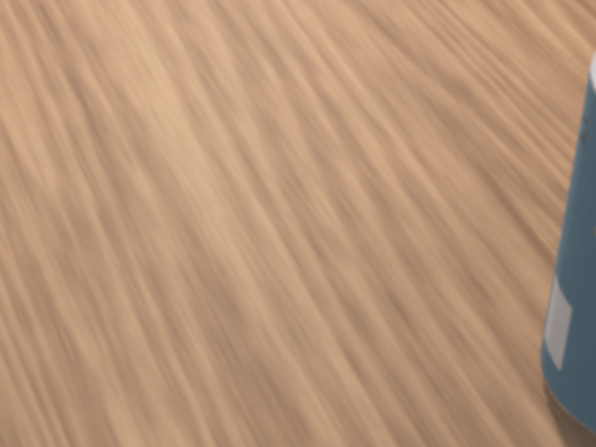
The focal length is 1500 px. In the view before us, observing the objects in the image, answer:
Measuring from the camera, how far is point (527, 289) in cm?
48.9

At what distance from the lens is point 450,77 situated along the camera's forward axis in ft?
1.95

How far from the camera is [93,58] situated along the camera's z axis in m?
0.60

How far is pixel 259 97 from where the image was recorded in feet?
1.90

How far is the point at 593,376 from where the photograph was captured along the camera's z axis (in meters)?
0.42

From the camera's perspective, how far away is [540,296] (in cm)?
48.7
